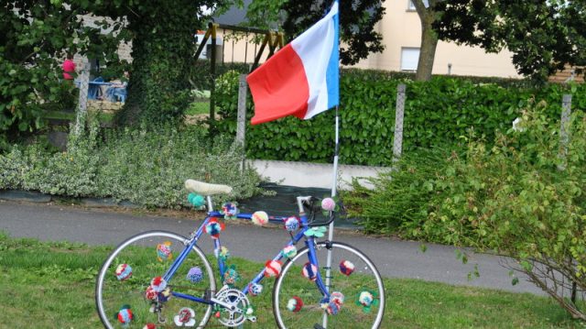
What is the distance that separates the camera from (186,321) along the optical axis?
18.7ft

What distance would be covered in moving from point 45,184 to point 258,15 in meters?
5.62

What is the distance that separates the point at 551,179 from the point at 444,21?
7524mm

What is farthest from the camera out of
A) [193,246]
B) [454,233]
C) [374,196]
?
[374,196]

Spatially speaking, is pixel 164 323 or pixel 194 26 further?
pixel 194 26

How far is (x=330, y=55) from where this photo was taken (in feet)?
20.8

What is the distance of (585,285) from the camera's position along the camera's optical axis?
646cm

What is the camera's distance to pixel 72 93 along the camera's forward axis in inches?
481

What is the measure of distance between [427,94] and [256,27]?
709 cm

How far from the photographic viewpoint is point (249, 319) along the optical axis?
5.70m

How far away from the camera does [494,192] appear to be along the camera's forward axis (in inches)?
264

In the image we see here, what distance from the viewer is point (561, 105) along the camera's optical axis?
38.9 ft

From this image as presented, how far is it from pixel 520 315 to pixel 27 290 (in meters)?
3.81

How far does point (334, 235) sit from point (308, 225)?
186 inches

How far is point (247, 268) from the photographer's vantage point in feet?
26.2

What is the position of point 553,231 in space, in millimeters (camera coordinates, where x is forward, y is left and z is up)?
(6320, -1858, -477)

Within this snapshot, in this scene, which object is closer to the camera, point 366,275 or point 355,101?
point 366,275

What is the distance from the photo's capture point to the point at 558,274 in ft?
28.9

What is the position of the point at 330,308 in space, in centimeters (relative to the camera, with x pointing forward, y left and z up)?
(586, -25, -95)

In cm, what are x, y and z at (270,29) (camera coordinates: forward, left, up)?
(1762, 45, 268)

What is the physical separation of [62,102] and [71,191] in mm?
1890

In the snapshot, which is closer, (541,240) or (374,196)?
(541,240)

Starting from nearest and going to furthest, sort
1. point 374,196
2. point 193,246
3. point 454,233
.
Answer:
point 193,246, point 454,233, point 374,196
